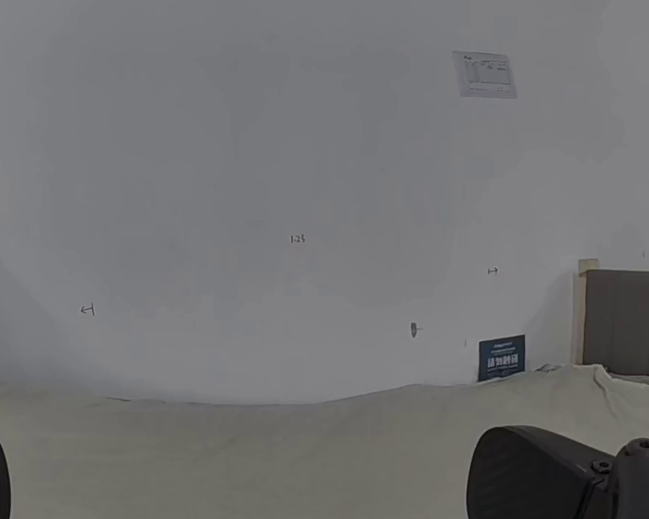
Along the viewing direction, how far away is the point at [472, 186]? 123.8 centimetres.
whats closer to the camera the point at [63, 506] or the point at [378, 328] The point at [63, 506].
How far away does the point at [161, 170] sit from the point where this was shot? 112.4 centimetres.
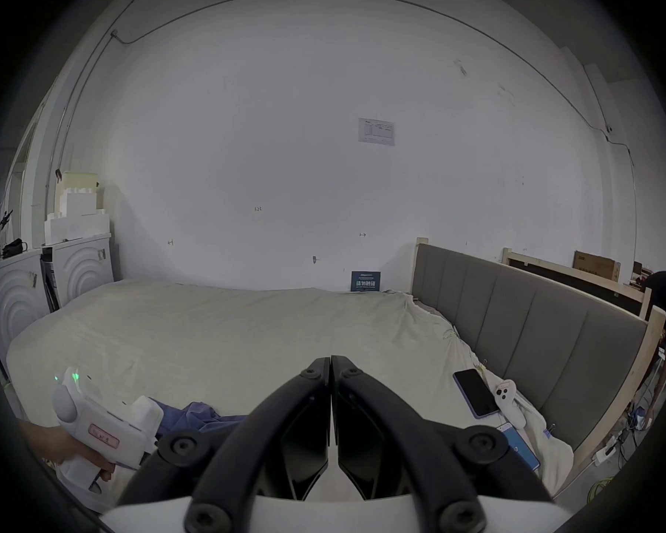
Along the viewing direction, how far away is the point at [239, 255]? 117.1 centimetres.
How far away does the point at [338, 237] sit from the point where this was shot? 118.6 centimetres.
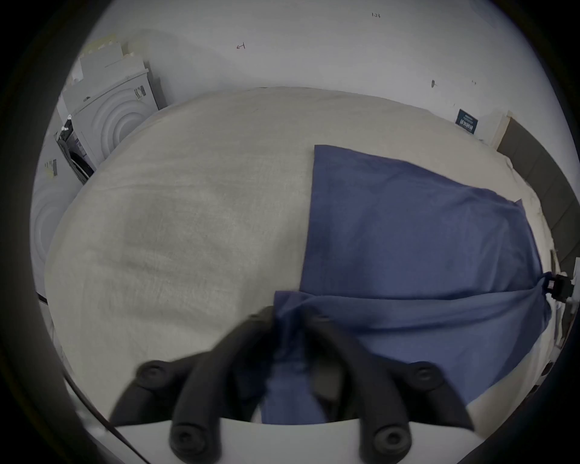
Along the viewing direction, how far away is the point at [416, 277]? 12.7 centimetres.
How far away does the point at [161, 149] sit from the point where this was shot? 28.6 centimetres.
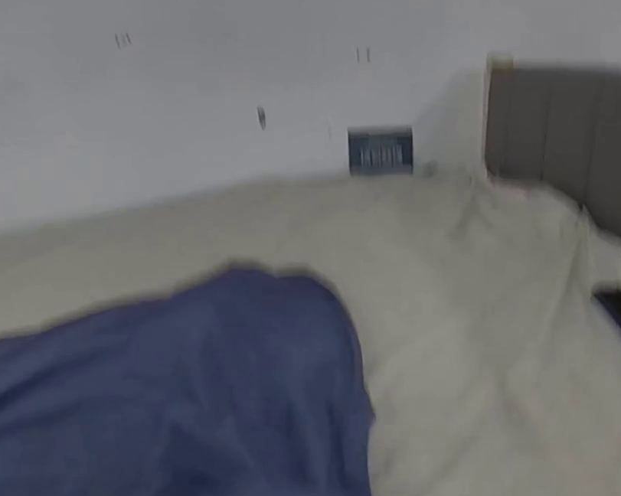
Along the viewing direction, how far away is the point at [400, 171]? 121.3 centimetres.
How far away does the point at [384, 251] sit from the point where this was shot? 60.2 centimetres.
